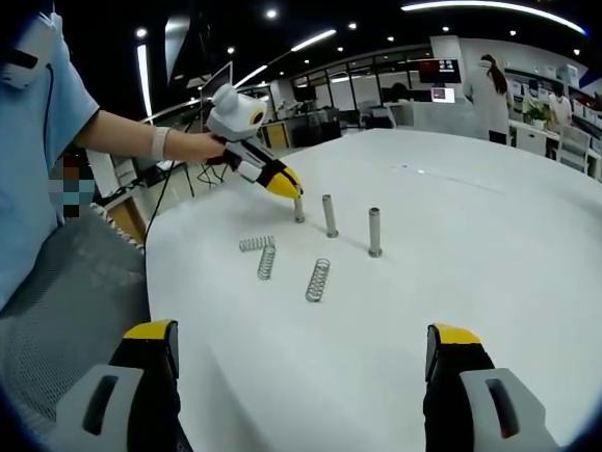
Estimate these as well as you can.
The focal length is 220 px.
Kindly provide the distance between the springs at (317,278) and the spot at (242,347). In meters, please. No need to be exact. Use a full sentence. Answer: The direct distance between the springs at (317,278) and the spot at (242,347) works out to 0.11 meters.
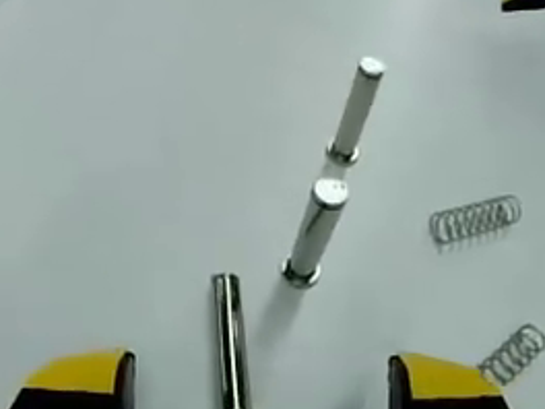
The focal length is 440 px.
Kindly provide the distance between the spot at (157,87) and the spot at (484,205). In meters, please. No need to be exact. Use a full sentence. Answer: The direct distance between the spot at (157,87) and the spot at (484,205) works out to 0.19 meters.
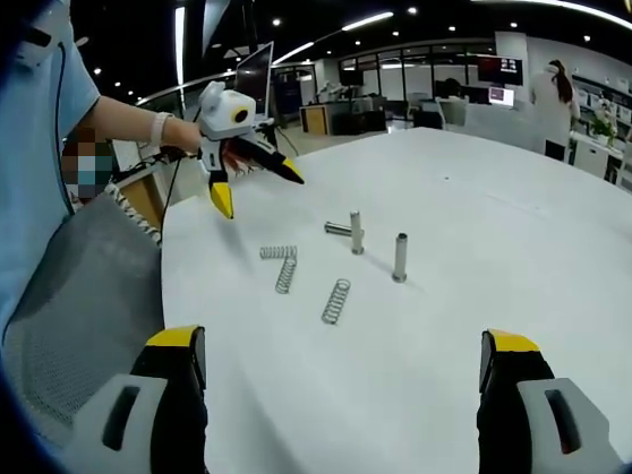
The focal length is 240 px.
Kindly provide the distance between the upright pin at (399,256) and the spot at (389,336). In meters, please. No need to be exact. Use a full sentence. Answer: The direct distance between the upright pin at (399,256) and the spot at (389,336) works out to 0.08 meters.
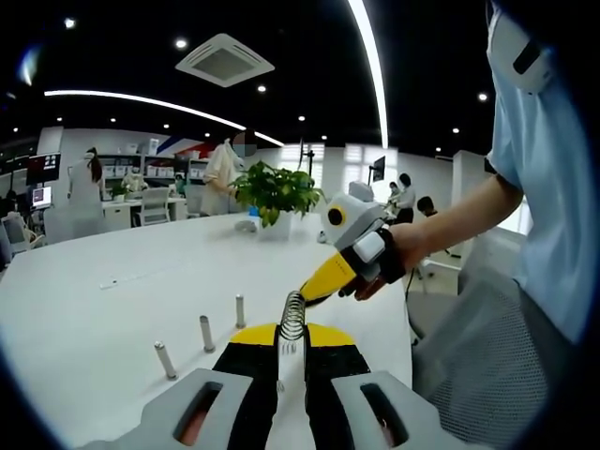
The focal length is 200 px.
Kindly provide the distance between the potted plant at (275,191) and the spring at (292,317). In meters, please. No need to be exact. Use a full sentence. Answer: The direct distance between the potted plant at (275,191) and the spring at (292,317) works out to 0.69 meters.
